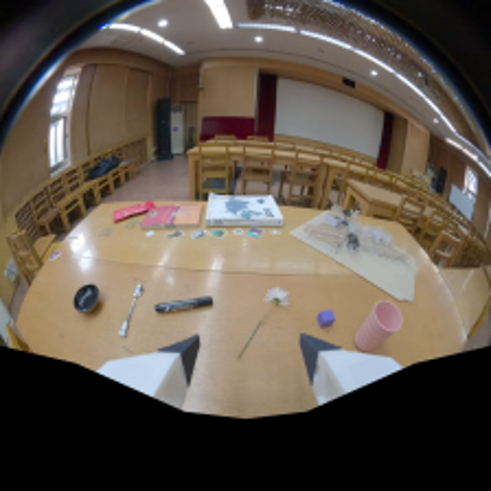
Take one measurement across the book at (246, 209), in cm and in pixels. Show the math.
True size ≈ 28.7 cm
Edge pixels: (207, 209), (279, 209)
Size in the image = 279 - 207 = 72 px
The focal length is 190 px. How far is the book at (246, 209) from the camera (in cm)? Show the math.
Distance from the camera = focal length × true size / size in the image = 190 × 28.7 / 72 = 75.7 cm
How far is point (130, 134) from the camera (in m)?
3.421
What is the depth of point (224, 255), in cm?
56.3
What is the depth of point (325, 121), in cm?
522.5
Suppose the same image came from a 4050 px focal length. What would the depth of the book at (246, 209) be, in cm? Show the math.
Distance from the camera = focal length × true size / size in the image = 4050 × 28.7 / 72 = 1614.4 cm
